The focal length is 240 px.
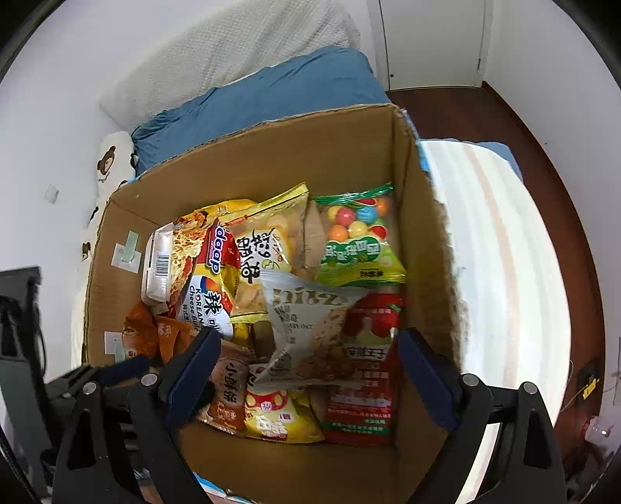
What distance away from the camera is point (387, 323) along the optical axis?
18.0 centimetres

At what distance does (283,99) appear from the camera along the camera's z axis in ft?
1.86

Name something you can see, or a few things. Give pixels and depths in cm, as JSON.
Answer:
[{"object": "yellow-red noodle packet", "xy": [210, 279], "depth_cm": 20.5}, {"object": "blue pillow", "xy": [272, 89], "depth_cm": 60.4}, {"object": "box", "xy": [311, 155], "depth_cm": 16.9}, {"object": "white striped mattress", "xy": [497, 252], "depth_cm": 18.1}, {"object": "red packet", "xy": [369, 372], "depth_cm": 17.5}, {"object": "grey oat-bar packet", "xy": [311, 333], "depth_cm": 15.9}]

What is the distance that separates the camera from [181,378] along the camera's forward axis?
0.07 metres

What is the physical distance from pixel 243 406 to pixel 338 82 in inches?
28.51

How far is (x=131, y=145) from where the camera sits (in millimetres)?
722

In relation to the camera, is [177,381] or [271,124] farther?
[271,124]

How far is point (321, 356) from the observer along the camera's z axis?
159 millimetres

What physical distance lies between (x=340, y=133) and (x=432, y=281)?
0.11 metres

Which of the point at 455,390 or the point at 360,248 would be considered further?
the point at 360,248

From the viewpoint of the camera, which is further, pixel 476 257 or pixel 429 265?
pixel 476 257

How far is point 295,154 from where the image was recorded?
167mm

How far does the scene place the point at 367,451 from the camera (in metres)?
0.15

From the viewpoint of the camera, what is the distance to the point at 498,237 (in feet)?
0.60

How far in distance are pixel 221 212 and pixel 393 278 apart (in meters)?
0.17

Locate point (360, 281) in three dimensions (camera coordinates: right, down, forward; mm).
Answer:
(30, 14, 184)

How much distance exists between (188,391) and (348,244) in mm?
146

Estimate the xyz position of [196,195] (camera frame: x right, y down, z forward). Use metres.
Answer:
(-0.127, -0.069, 0.212)
